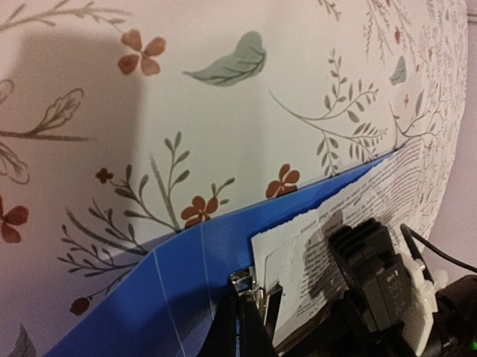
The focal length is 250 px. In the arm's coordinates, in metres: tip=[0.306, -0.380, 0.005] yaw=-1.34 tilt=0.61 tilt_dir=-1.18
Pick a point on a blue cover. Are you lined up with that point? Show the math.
Blue cover: at (158, 314)
Going straight down, the gripper lands at: (228, 296)
Offset right in the image ≈ -0.031 m
Offset up in the image ≈ 0.009 m (measured parallel to the ground, though from here the point appears below the landing spot)
Image right, in the arm's axes = (cos(yaw), sin(yaw)) = (cos(-1.34), sin(-1.34)) = (0.229, -0.973)
Image up, in the arm's axes = (-sin(yaw), cos(yaw)) = (0.973, 0.229)
Move = offset right · image right + offset up · image up = -0.031 · (0.229, -0.973) + 0.009 · (0.973, 0.229) = (0.002, 0.032) m
Target = tip + move = (0.306, -0.380) + (0.002, 0.032) = (0.308, -0.348) m
Distance to move = √(0.002² + 0.032²) = 0.032 m
Lined up (within 0.02 m)? 0.032 ≥ 0.02, so no
